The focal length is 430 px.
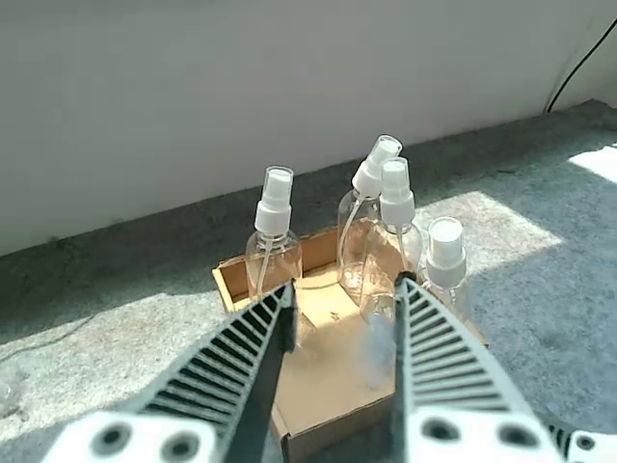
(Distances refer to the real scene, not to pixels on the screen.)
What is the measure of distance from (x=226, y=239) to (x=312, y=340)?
0.146m

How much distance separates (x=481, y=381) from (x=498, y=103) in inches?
22.40

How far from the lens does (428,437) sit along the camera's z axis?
74mm

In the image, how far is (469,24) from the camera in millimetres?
476

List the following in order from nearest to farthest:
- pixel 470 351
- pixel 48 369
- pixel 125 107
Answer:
pixel 470 351 < pixel 48 369 < pixel 125 107

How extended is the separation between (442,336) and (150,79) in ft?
1.188

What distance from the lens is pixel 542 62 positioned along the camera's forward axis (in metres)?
0.559

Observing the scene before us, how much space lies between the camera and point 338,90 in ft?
1.522

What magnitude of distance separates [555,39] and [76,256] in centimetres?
60.5

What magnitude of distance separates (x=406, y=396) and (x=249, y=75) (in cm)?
38.3

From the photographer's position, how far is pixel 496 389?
84 millimetres

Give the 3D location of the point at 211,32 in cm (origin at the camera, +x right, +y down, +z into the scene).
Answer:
(-8.3, -17.1, 37.6)

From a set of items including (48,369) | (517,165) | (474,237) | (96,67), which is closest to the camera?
(48,369)

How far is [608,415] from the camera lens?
0.296 metres

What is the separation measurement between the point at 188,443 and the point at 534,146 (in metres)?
0.585

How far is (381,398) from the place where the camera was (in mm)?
267

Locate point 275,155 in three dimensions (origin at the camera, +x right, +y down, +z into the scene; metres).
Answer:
(-0.037, -0.084, 0.484)

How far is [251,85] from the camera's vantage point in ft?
1.383

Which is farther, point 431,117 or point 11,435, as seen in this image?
point 431,117

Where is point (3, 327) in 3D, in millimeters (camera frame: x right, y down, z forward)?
(-251, 79, 359)

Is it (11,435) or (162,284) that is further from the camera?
(162,284)

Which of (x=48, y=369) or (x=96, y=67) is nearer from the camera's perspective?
(x=48, y=369)

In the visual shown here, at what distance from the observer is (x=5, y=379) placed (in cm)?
32.5
